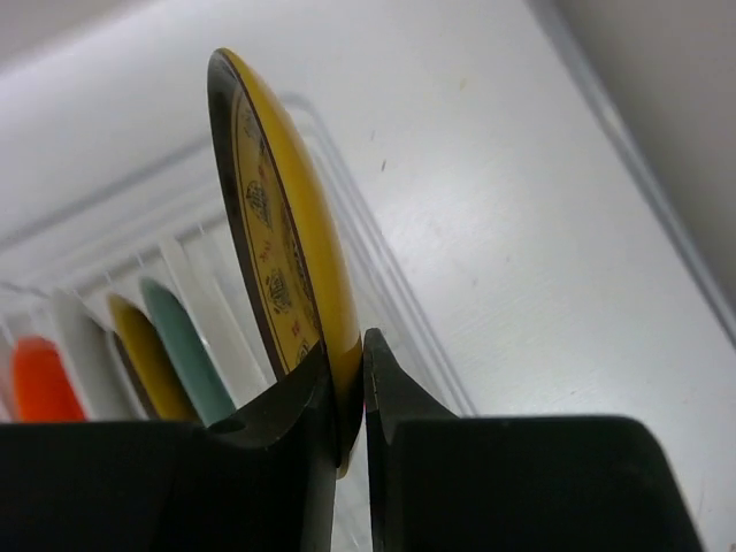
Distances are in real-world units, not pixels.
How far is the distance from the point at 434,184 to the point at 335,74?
0.15 metres

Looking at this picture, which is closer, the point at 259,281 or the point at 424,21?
the point at 259,281

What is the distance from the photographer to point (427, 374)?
1.337ft

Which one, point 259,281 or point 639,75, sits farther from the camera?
point 639,75

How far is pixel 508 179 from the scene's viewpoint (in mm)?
429

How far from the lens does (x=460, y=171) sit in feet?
1.41

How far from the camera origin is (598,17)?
42.9cm

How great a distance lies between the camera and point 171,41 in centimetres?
44.9

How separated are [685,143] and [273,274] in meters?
0.41

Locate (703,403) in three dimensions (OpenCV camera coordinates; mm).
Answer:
(303, 113, 408)

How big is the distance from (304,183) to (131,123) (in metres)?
0.41

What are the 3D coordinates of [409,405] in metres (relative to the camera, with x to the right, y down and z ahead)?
(0.007, 0.023, 0.084)

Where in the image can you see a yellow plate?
(288, 242)

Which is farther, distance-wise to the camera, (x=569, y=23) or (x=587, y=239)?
(x=569, y=23)

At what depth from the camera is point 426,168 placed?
0.43 m

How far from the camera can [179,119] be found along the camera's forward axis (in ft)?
1.44

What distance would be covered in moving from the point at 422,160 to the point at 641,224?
0.22 m

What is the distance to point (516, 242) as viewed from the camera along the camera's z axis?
0.42m
